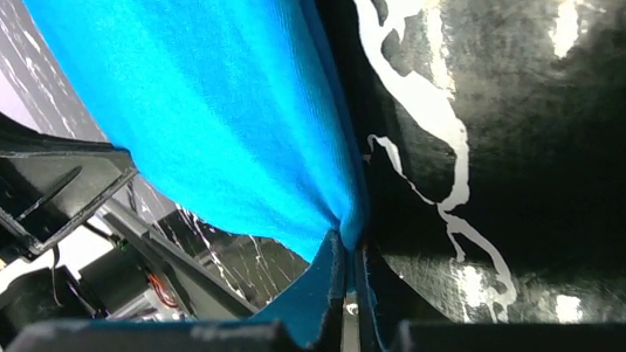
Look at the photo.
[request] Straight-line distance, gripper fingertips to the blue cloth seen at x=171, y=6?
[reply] 0.091 m
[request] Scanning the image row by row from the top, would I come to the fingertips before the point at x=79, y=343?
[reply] yes
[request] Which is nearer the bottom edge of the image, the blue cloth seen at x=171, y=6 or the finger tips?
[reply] the finger tips
